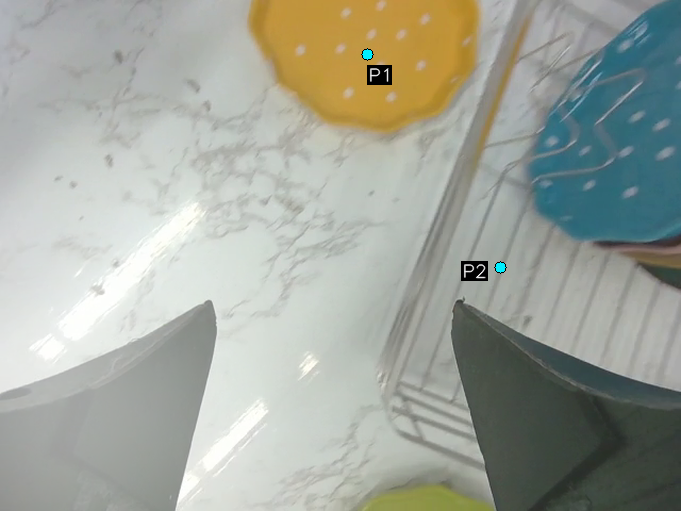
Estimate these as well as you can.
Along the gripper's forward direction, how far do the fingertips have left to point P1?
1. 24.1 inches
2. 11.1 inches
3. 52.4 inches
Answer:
2. 11.1 inches
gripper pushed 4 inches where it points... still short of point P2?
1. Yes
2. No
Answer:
1. Yes
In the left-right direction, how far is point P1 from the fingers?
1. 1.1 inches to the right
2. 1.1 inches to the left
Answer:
1. 1.1 inches to the right
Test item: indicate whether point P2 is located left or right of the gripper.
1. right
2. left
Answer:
1. right
